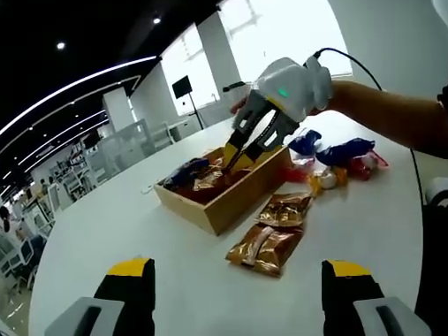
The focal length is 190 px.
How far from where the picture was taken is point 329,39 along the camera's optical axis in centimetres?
158.4

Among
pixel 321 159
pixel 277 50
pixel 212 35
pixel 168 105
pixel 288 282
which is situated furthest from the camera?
pixel 168 105

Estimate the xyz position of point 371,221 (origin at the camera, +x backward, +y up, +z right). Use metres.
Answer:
(-0.156, -0.060, 0.169)

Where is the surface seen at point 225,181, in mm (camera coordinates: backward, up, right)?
(-290, -20, 1)

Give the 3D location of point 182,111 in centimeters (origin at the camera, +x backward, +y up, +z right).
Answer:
(-427.6, 135.8, -101.3)

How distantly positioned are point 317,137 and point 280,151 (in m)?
0.161

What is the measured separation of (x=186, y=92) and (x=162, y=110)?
1.859m

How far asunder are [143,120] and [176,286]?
1357mm

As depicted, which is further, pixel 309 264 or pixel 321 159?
pixel 321 159

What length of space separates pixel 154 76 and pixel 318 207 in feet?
17.668

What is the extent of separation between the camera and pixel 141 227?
0.320 metres

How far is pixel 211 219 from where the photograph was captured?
0.754 feet

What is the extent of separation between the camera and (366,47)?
1.286 m

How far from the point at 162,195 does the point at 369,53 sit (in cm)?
242.0

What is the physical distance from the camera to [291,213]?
0.697 feet

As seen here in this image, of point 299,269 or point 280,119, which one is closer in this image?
point 299,269

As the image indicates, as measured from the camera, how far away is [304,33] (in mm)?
1768

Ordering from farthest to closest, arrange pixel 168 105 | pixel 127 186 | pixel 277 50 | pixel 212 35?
pixel 168 105 > pixel 212 35 > pixel 277 50 > pixel 127 186

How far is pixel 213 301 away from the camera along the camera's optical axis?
0.478 ft

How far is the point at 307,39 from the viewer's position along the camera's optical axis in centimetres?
178.3

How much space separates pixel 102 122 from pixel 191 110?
3515 millimetres

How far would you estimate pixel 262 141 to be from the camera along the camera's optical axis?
258 mm

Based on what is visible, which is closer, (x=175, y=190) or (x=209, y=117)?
(x=175, y=190)
